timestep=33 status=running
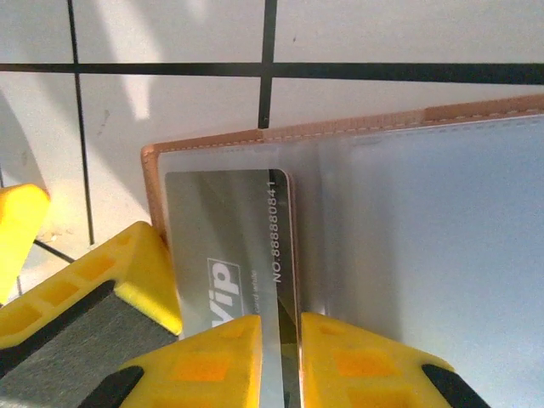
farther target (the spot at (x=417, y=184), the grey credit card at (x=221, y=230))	the grey credit card at (x=221, y=230)
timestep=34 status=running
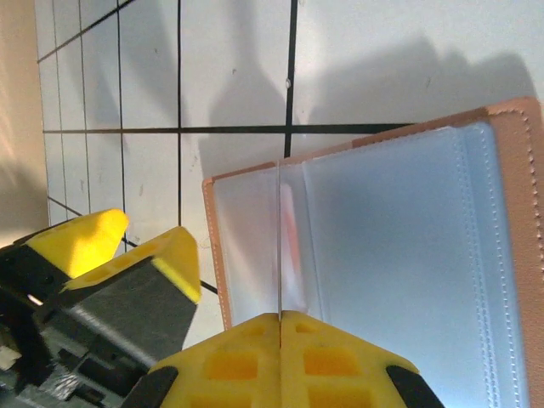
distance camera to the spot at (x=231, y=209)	18.6 cm
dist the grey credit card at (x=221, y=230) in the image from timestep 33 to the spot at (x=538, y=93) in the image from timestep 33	8.1 cm
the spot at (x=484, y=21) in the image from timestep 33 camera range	6.7 cm
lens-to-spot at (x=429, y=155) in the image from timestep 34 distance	10.8 cm
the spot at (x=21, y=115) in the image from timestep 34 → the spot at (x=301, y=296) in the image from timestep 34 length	61.9 cm
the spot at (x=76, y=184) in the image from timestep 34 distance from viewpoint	40.7 cm
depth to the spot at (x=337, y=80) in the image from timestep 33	8.5 cm
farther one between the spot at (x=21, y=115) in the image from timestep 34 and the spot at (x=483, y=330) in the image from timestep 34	the spot at (x=21, y=115) in the image from timestep 34
